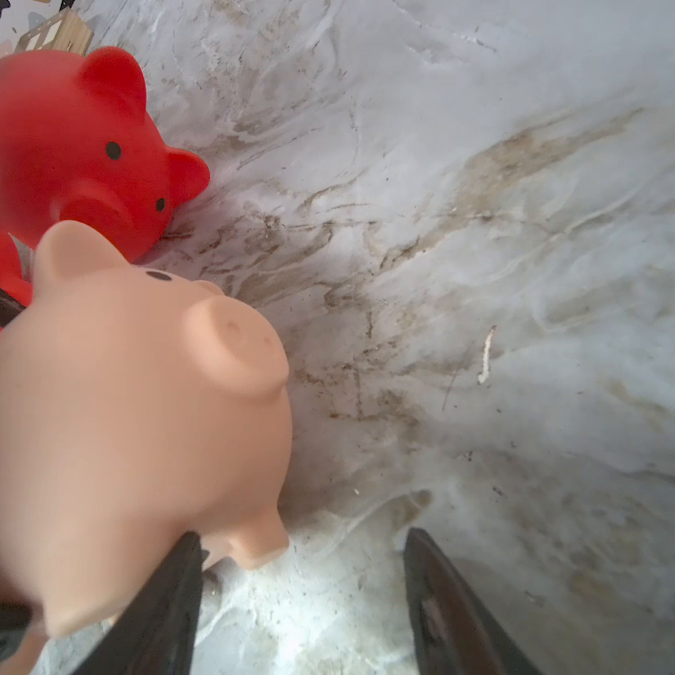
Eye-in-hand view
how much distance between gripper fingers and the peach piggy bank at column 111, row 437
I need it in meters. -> Right now, the peach piggy bank at column 111, row 437 is 0.054 meters from the gripper tips.
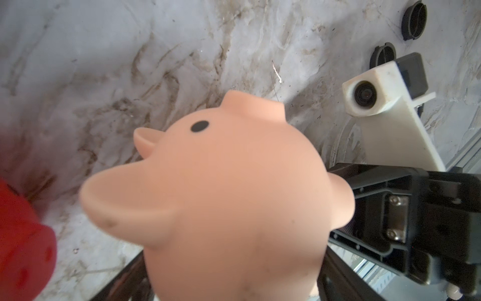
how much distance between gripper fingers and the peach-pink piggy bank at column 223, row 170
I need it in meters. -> Right now, the peach-pink piggy bank at column 223, row 170 is 0.059 meters from the gripper tips.
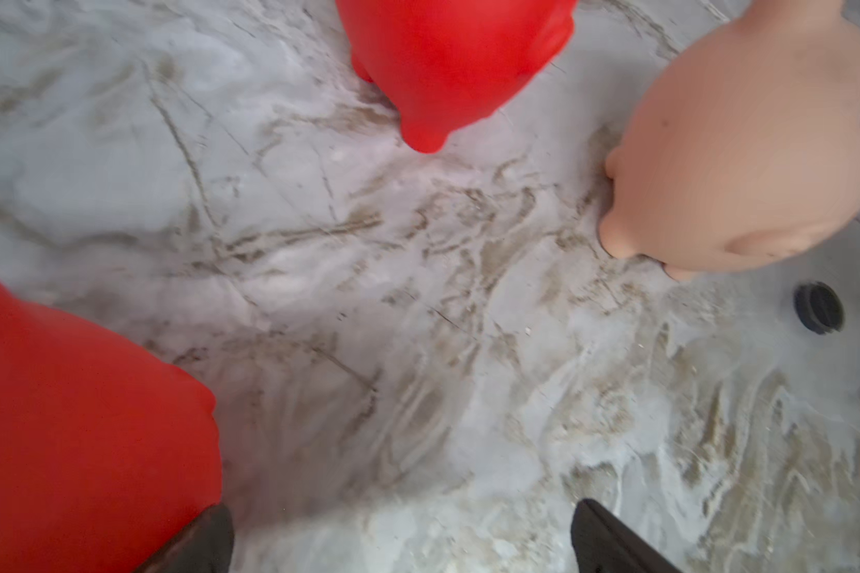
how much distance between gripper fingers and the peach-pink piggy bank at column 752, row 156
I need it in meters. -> Right now, the peach-pink piggy bank at column 752, row 156 is 0.193 meters from the gripper tips.
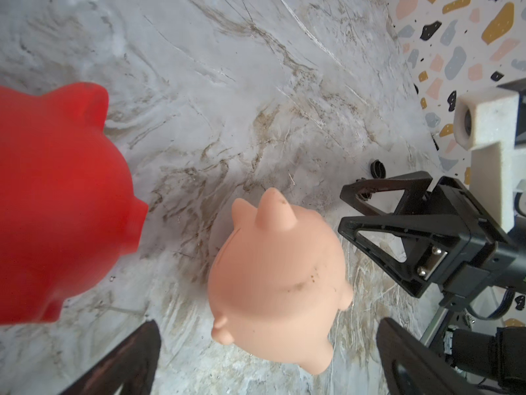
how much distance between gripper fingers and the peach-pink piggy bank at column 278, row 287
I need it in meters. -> Right now, the peach-pink piggy bank at column 278, row 287 is 0.035 meters from the gripper tips.
